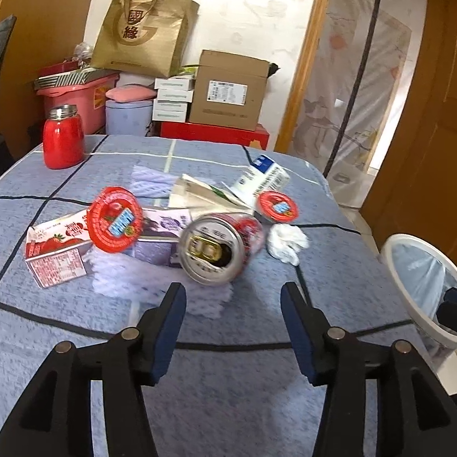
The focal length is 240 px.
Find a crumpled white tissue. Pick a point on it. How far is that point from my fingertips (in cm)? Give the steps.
Where the fingertips would meet: pixel (234, 287), depth ≈ 13.1 cm
Crumpled white tissue: pixel (286, 243), depth ≈ 24.4 cm
Ahead = object depth - fingertip depth = 24.4 - 13.1 = 11.3 cm
Right of the fingertips ≈ 5.4 cm
Down from the fingertips ≈ -1.6 cm
Total distance = √(ahead² + right² + down²) = √(11.3² + 5.4² + (-1.6)²) = 12.6 cm
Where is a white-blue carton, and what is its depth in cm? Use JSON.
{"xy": [265, 178], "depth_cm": 27.3}
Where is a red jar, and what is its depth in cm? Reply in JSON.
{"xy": [63, 137], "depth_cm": 29.5}
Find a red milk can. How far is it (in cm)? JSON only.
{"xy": [217, 249], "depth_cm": 16.0}
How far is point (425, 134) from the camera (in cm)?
90.9
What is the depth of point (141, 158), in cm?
38.0
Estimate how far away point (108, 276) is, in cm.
15.8
